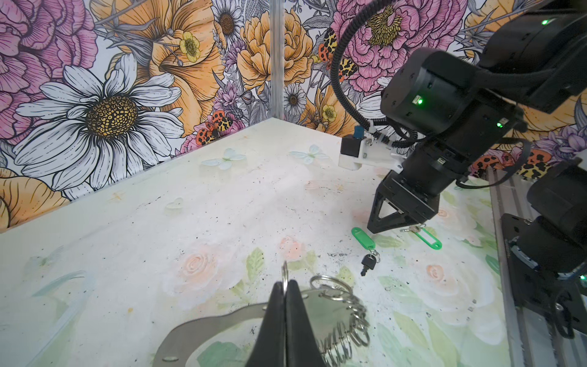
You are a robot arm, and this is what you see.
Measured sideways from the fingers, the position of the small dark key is 5.2 in to the right.
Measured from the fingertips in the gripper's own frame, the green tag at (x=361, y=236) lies 5.2 in to the right, 6.5 in down and 8.7 in forward.
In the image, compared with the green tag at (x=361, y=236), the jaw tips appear lower.
